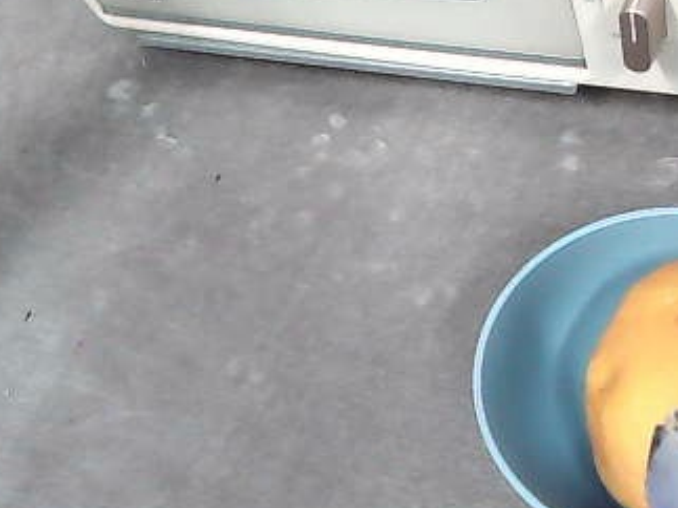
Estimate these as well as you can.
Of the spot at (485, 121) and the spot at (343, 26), the spot at (485, 121) is lower.
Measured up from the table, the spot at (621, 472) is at 41 mm.
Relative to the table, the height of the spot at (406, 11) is 58 mm.
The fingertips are 226 mm off the table.
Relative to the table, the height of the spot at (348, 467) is 0 mm.
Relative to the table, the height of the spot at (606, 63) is 44 mm.
